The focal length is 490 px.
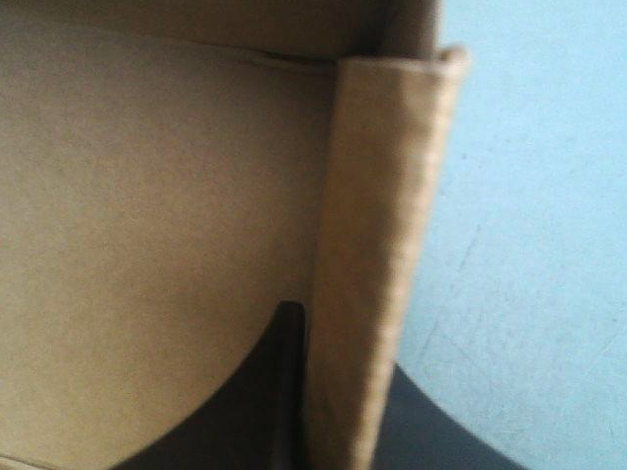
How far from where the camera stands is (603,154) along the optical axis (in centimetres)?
25.0

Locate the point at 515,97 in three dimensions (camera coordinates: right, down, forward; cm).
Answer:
(10.5, -7.2, 25.2)

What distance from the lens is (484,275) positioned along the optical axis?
25.3cm

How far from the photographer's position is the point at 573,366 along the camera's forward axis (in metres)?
0.250

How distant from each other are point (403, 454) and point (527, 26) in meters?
0.254

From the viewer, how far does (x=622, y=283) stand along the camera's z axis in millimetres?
249

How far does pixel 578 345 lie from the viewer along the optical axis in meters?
0.250

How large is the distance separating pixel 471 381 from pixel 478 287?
0.047 m

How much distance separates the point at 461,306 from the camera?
0.254 m

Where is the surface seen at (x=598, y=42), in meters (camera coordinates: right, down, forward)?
(0.148, -0.100, 0.251)

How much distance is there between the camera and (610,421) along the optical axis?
24.9 centimetres

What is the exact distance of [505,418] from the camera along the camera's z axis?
25.2 cm

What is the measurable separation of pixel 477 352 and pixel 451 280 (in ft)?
0.125

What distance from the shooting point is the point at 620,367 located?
0.249m

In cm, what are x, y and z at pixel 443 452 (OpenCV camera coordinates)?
(1.7, 2.8, 6.5)

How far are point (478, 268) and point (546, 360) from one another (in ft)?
0.185

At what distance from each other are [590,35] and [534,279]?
5.13 inches

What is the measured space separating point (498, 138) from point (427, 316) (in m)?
0.099
